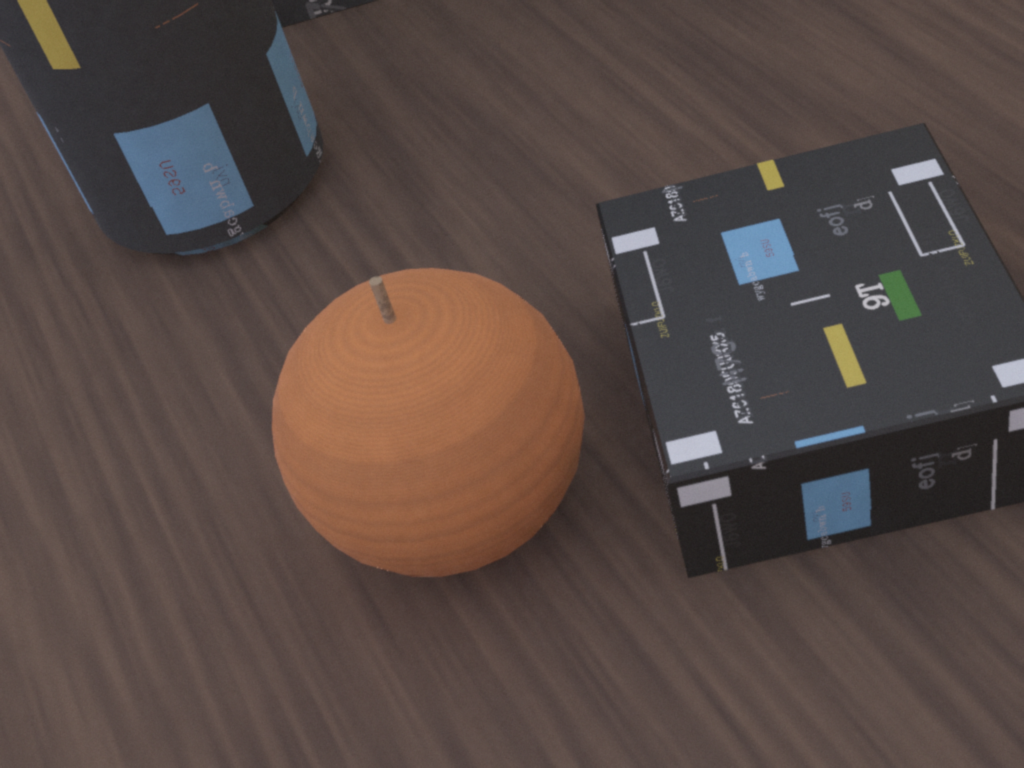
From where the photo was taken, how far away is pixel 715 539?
0.28m

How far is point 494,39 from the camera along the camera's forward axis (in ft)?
1.46

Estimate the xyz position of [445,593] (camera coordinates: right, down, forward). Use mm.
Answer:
(-14, 44, 302)

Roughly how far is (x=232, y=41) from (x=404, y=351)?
0.441 feet

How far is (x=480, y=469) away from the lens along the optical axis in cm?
26.8

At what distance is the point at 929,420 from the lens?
0.27 m

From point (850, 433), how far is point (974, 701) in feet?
0.17

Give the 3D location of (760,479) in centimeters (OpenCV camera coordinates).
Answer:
(4.7, 1.8, 27.2)

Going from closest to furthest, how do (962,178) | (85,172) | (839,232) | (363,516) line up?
(363,516) → (839,232) → (962,178) → (85,172)

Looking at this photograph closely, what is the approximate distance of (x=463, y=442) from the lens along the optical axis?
0.27 meters

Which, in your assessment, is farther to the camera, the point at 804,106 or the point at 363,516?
the point at 804,106

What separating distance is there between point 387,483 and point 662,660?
64mm

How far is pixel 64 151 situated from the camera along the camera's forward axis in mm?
383

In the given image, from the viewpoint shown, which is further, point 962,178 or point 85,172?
point 85,172

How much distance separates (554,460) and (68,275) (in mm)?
193

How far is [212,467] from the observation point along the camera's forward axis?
343 mm

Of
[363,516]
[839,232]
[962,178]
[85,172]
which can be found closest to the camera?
[363,516]

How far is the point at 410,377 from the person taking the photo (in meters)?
0.27

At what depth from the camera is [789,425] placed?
0.892ft

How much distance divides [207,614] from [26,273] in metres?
0.15

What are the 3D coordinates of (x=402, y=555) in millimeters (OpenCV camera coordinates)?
(-21, 33, 278)

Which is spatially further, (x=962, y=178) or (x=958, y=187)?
(x=962, y=178)

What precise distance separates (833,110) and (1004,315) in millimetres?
123
